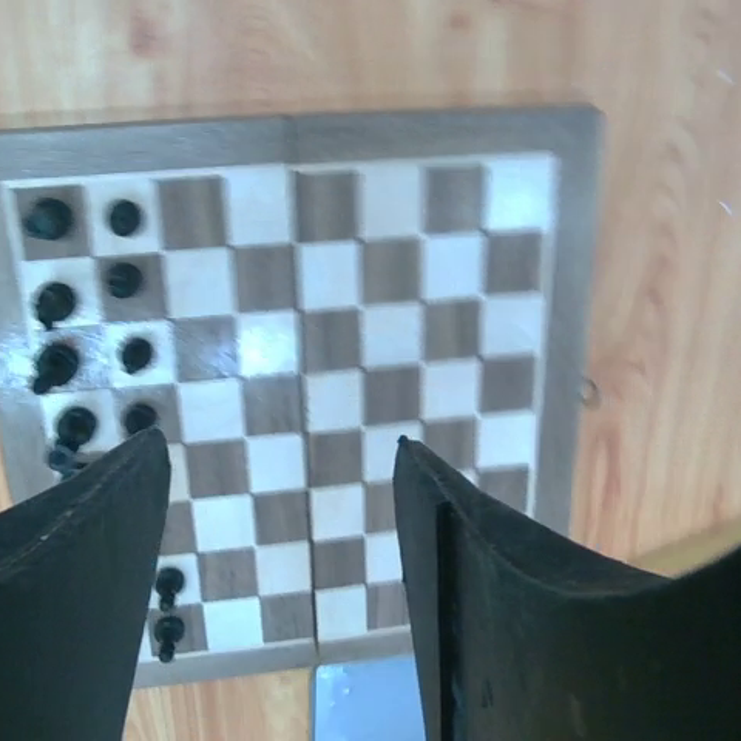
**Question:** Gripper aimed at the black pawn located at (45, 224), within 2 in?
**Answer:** no

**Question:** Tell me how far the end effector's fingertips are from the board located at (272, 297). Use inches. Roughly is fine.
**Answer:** about 6 in

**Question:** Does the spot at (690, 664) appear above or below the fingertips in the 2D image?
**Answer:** below

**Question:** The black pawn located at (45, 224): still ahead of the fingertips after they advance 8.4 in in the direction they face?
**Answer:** no

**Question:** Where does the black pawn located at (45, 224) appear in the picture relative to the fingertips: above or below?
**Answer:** above

